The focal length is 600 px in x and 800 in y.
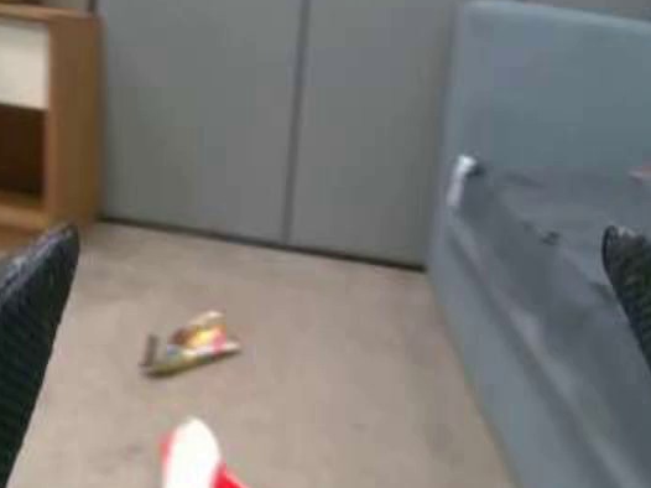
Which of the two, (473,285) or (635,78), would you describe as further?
(635,78)

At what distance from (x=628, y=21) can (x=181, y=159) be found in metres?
1.104

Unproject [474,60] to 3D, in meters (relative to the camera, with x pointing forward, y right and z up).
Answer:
(1.382, 0.337, 0.314)

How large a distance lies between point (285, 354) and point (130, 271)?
43.1 cm

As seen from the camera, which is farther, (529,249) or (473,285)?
(473,285)

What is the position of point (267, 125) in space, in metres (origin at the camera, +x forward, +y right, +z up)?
(1.553, -0.153, 0.230)

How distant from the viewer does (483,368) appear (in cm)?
106.2

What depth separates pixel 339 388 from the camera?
3.426 ft

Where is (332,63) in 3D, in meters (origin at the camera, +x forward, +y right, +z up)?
(1.519, 0.014, 0.342)

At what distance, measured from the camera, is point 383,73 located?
1.523m

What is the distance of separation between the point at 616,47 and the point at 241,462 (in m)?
1.088

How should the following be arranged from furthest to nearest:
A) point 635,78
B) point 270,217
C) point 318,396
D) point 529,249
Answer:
point 270,217 → point 635,78 → point 318,396 → point 529,249

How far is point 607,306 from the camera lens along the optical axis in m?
0.652

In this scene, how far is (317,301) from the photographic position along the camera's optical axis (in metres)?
1.338

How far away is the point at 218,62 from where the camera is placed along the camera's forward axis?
151.8cm

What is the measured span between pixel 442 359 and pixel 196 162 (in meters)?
0.760

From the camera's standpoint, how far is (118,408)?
0.890 m

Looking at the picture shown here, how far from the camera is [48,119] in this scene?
4.203 feet

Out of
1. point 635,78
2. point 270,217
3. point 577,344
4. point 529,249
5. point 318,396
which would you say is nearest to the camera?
point 577,344

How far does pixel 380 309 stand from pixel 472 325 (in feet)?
0.862

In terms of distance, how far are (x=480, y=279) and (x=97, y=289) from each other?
2.505 feet

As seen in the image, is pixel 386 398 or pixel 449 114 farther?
pixel 449 114

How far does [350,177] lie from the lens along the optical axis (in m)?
1.579
